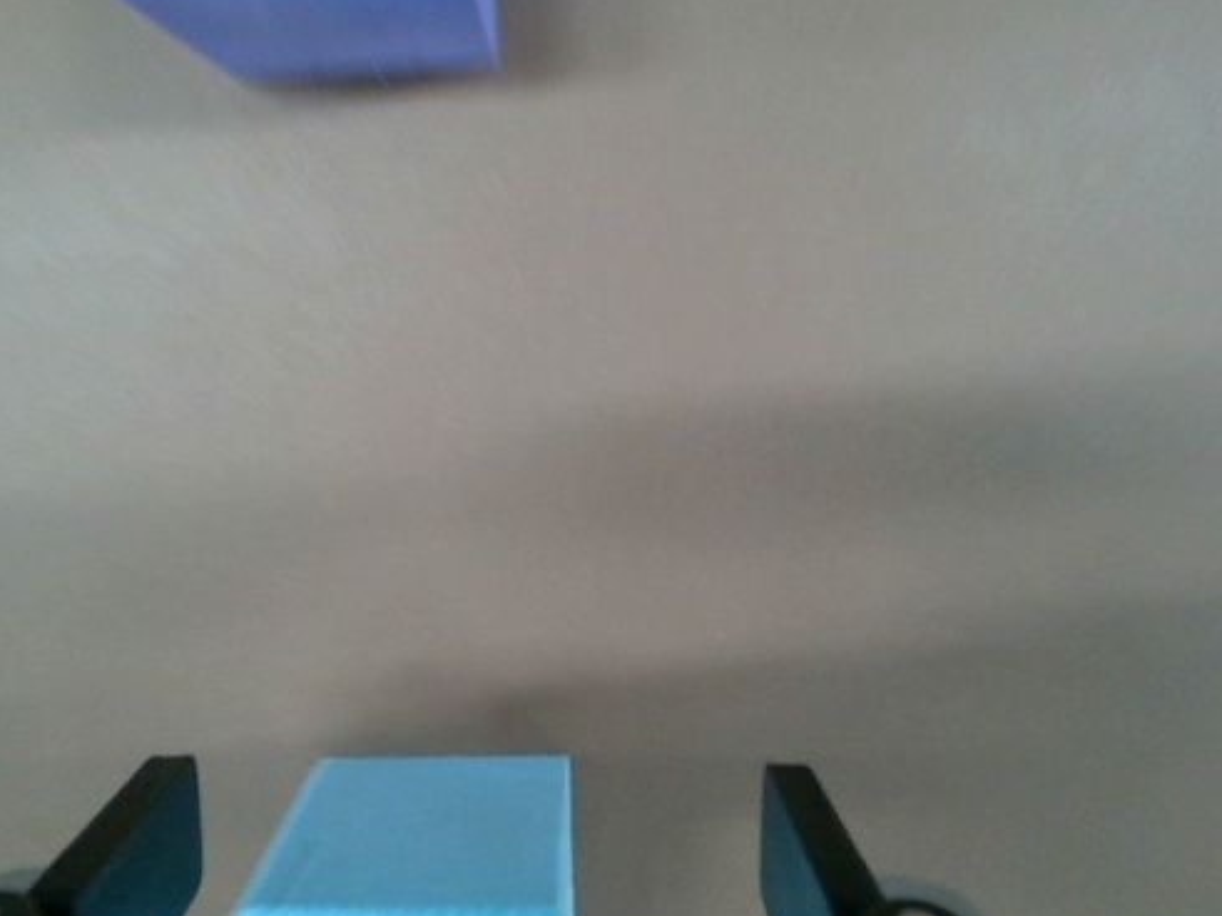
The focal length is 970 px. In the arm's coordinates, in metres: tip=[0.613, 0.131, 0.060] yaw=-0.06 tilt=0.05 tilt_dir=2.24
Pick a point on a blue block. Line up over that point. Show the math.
Blue block: at (414, 889)
Spot straight below the gripper: (514, 669)
Offset right in the picture ≈ -0.014 m
Offset up in the picture ≈ -0.020 m
Picture right, in the arm's axes = (cos(yaw), sin(yaw)) = (cos(-0.06), sin(-0.06)) = (0.998, -0.060)
Picture up, in the arm's axes = (-sin(yaw), cos(yaw)) = (0.060, 0.998)
Move = offset right * picture right + offset up * picture up = -0.014 * (0.998, -0.060) + (-0.020) * (0.060, 0.998) = (-0.015, -0.019) m
Goal = tip + move = (0.613, 0.131) + (-0.015, -0.019) = (0.598, 0.112) m
Length of the move = sqrt((-0.015)^2 + (-0.019)^2) = 0.024 m
Lined up already (within 0.02 m)? 0.024 >= 0.02, so no
